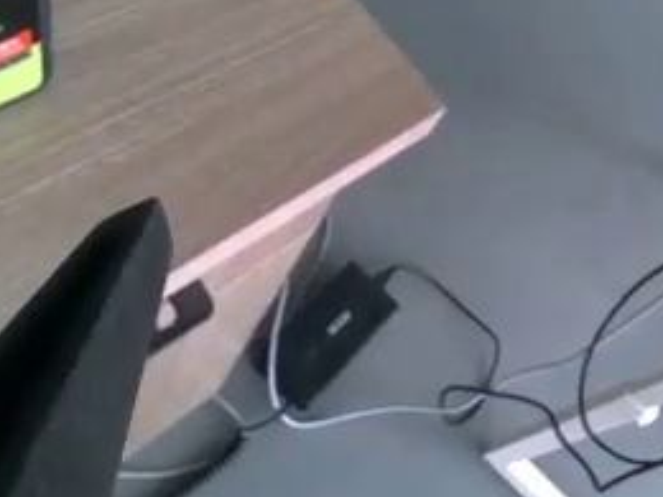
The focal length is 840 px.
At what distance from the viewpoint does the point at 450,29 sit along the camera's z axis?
1.53 meters

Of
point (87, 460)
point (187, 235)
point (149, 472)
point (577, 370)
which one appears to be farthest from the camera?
point (577, 370)

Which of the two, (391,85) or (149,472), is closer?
(391,85)

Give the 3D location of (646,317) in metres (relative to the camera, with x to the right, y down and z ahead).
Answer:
(0.550, 0.119, 1.388)

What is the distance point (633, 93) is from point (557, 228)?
40.2 centimetres

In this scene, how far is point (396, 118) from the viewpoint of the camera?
462mm

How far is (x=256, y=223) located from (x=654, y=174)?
1312mm

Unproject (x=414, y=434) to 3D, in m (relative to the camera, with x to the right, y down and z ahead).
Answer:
(0.121, 0.266, 1.175)

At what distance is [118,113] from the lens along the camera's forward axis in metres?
0.41

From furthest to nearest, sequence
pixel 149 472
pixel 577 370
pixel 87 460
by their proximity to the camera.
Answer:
pixel 577 370 → pixel 149 472 → pixel 87 460

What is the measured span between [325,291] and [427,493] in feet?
1.04

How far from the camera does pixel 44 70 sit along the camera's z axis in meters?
0.38

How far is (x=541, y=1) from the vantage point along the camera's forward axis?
1639 millimetres

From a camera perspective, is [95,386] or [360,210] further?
[360,210]

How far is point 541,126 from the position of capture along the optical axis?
4.930ft

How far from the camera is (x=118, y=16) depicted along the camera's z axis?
0.43 m

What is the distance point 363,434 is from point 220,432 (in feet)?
0.65

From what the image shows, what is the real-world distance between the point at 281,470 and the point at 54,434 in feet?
3.46

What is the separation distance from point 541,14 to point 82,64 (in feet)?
4.52

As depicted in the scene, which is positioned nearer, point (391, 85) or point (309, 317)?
point (391, 85)

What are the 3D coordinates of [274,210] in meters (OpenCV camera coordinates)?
(-0.027, -0.019, 0.412)

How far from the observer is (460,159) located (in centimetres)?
141.5

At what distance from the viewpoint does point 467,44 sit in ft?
5.03
